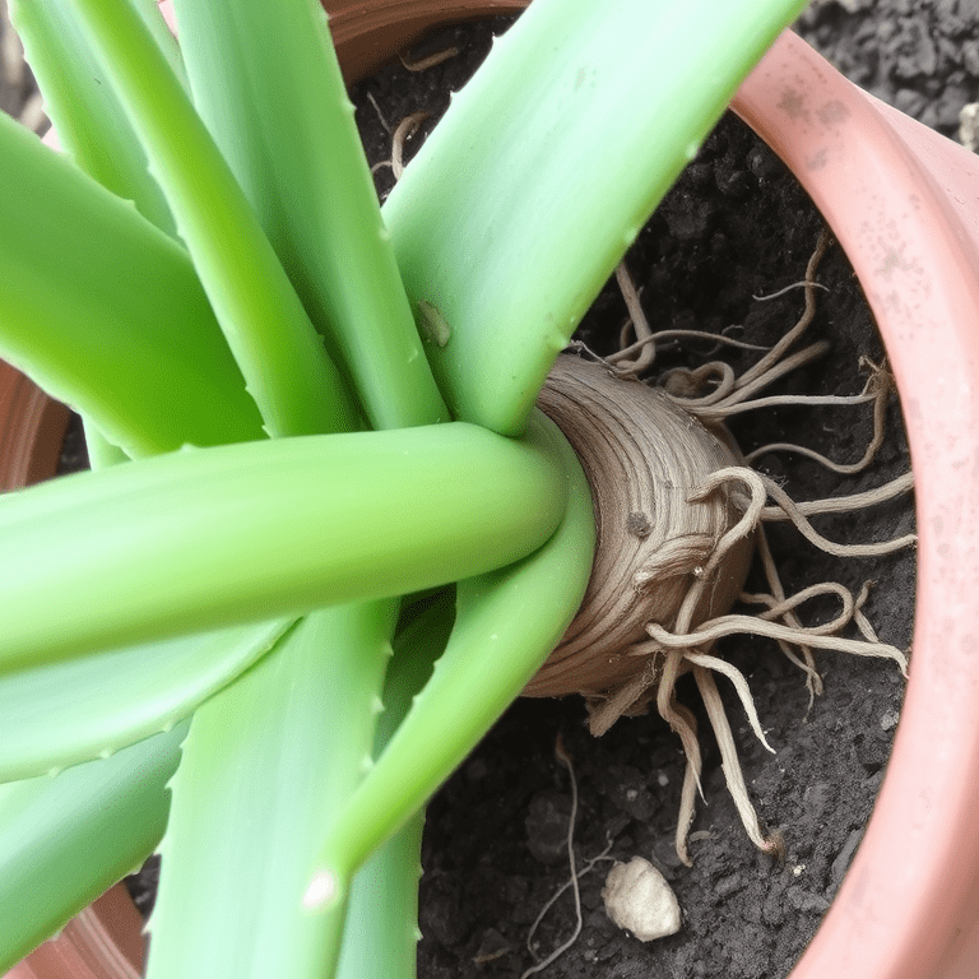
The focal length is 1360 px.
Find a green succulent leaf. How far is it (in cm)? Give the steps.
Position in the image: (467, 680)
Edges: (319, 910), (585, 478)
Apparent span = sqrt((585 - 319)^2 + (910 - 478)^2) = 507 px
Real span ≈ 9.5 cm
Distance = focal length * real span / apparent span = 1360 * 9.5 / 507 = 25.5 cm
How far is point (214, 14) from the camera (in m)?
0.25
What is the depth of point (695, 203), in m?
0.37
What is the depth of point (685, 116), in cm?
24.5
